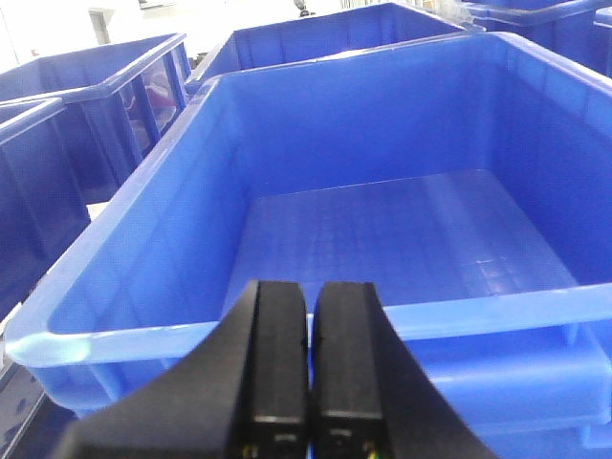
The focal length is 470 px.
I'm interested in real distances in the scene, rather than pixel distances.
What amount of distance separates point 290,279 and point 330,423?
0.368 meters

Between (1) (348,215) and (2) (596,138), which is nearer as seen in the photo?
(2) (596,138)

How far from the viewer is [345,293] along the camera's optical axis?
0.345ft

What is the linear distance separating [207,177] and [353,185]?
0.702 ft

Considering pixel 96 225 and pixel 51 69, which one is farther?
pixel 51 69

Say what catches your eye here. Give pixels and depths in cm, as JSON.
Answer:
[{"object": "open blue crate", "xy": [402, 116], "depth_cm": 53.7}]

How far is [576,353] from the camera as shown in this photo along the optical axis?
0.530 feet

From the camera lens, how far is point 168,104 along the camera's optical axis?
825 mm

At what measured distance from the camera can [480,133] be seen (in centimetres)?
52.8

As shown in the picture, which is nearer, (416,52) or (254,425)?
(254,425)

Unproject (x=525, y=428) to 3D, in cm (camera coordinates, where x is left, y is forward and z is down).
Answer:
(-8.3, 17.2, 8.0)

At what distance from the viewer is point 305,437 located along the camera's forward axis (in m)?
0.077

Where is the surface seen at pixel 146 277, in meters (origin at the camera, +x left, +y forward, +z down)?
(0.089, 0.283, 0.042)

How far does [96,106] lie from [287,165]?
24.8cm

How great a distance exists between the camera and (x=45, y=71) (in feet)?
2.998

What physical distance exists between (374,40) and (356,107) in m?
0.464

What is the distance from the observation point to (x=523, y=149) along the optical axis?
0.445 meters

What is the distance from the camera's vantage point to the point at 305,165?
57.6 centimetres
